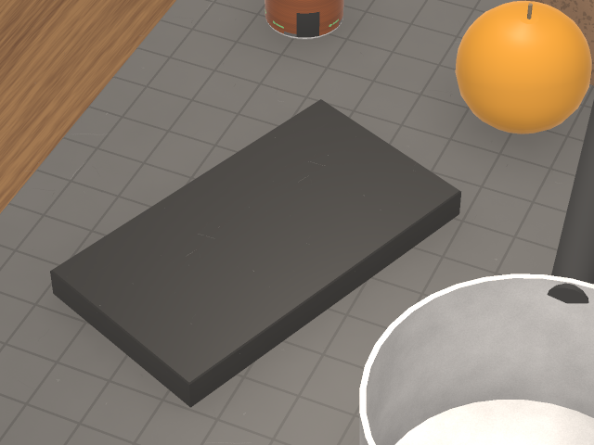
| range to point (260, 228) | 1026 mm |
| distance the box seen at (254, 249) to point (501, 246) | 147 mm |
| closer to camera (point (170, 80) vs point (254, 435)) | point (254, 435) |
